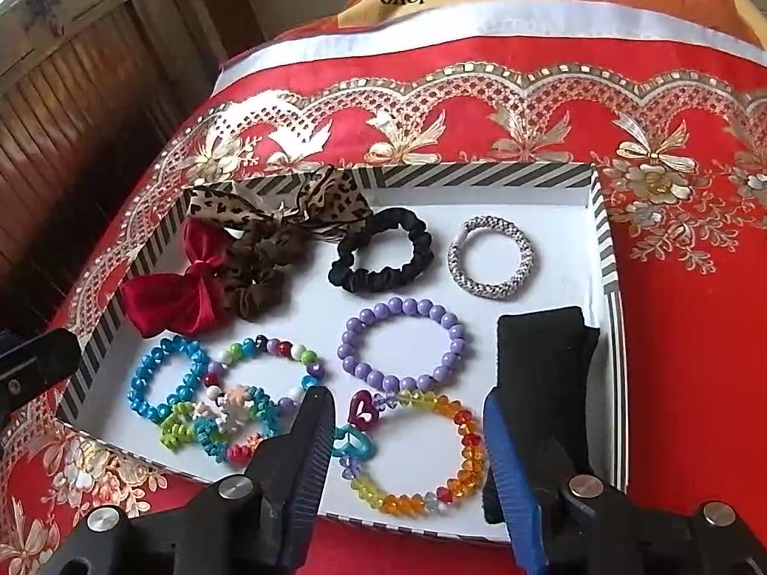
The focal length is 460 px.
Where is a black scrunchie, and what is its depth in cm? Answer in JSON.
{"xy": [354, 279], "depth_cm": 28.0}
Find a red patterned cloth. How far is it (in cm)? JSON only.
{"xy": [744, 362], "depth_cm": 20.0}
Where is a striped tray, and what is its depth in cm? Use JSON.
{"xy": [555, 202], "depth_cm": 29.8}
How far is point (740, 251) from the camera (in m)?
0.244
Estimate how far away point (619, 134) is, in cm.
33.5
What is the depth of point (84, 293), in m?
0.371
